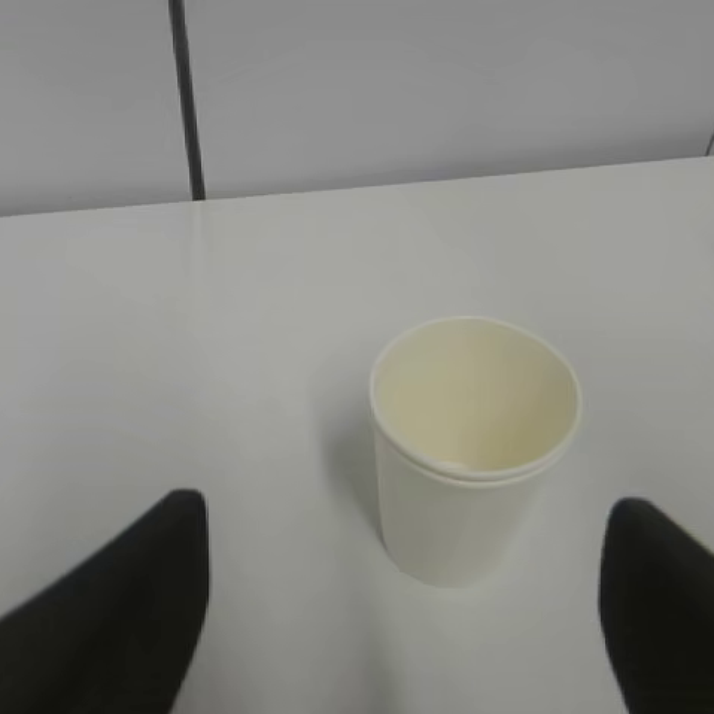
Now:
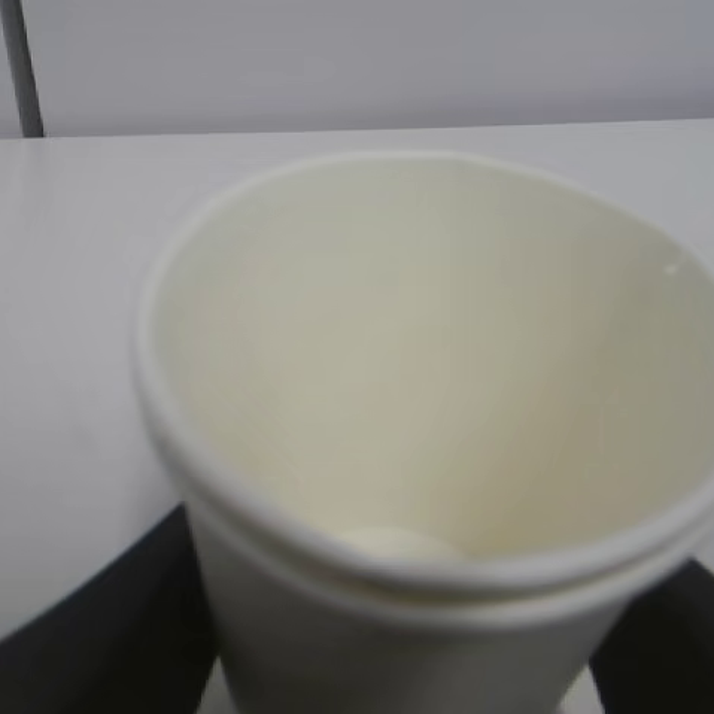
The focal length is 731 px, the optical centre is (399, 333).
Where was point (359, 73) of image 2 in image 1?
[411, 142]
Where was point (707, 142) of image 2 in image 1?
[662, 181]
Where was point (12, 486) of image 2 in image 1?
[252, 436]
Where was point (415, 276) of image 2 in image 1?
[443, 358]
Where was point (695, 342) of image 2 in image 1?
[545, 398]
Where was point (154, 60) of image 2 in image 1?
[274, 146]
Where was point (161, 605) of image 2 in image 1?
on the gripper
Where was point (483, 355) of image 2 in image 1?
[473, 388]
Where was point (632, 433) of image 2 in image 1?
[527, 428]
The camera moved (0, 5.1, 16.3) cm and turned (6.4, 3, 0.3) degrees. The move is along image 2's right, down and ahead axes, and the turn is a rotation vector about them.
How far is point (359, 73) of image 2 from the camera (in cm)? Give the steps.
Same point in image 1: (411, 142)
Lens distortion: small
Without the rotation = (411, 142) rotated by (-6.4, -3, -0.3) degrees = (372, 227)
Disparity in y = 227 - 73 = 154 px
Pixels from centre = 227 - 333 = -106 px
Depth = (focal length * move down - pixels from centre * move ahead) / disparity = (731 * 5.1 - (-106) * 16.3) / 154 = (3728.1 - (-1727.8)) / 154 = 5455.9 / 154 = 35.4 cm
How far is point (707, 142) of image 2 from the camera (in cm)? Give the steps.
Same point in image 1: (662, 181)
Lens distortion: small
Without the rotation = (662, 181) rotated by (-6.4, -3, -0.3) degrees = (615, 265)
Disparity in y = 265 - 142 = 123 px
Pixels from centre = 265 - 333 = -68 px
Depth = (focal length * move down - pixels from centre * move ahead) / disparity = (731 * 5.1 - (-68) * 16.3) / 123 = (3728.1 - (-1108.4)) / 123 = 4836.5 / 123 = 39.3 cm
